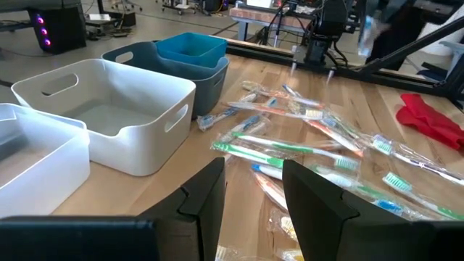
Robot, how far forward along the gripper's pointing direction is the white bin at 131,101 from your fingertips? A rough figure will do.

30 centimetres

pointing at the toothbrush at 400,185: required horizontal and vertical move
A rough figure will do.

22 centimetres to the right / 12 centimetres down

Give me the side offset to the white bin at 131,101, measured from the fingertips. A rough figure will do.

19 centimetres to the left

Let me know the depth of the toothbrush at 400,185. A rough figure will do.

32 centimetres

